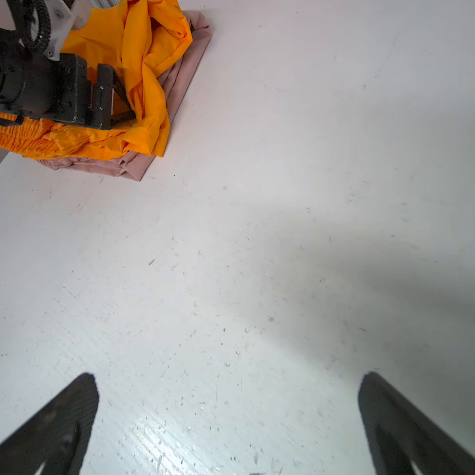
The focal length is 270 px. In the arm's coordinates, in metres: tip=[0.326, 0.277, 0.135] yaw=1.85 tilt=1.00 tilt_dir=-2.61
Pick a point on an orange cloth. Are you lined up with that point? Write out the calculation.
Orange cloth: at (136, 37)
Going straight down, the gripper lands at: (287, 383)
Gap right in the picture ~ -0.126 m
Gap up in the picture ~ 0.347 m
Picture right, in the arm's axes = (cos(yaw), sin(yaw)) = (cos(1.85), sin(1.85)) = (-0.276, 0.961)
Picture up, in the arm's axes = (-sin(yaw), cos(yaw)) = (-0.961, -0.276)
Move = gap right * picture right + gap up * picture up = -0.126 * (-0.276, 0.961) + 0.347 * (-0.961, -0.276) = (-0.299, -0.217) m
Goal = tip + move = (0.326, 0.277) + (-0.299, -0.217) = (0.027, 0.060) m
Length of the move = sqrt((-0.299)**2 + (-0.217)**2) = 0.369 m
Lined up (within 0.02 m)? 0.369 >= 0.02, so no
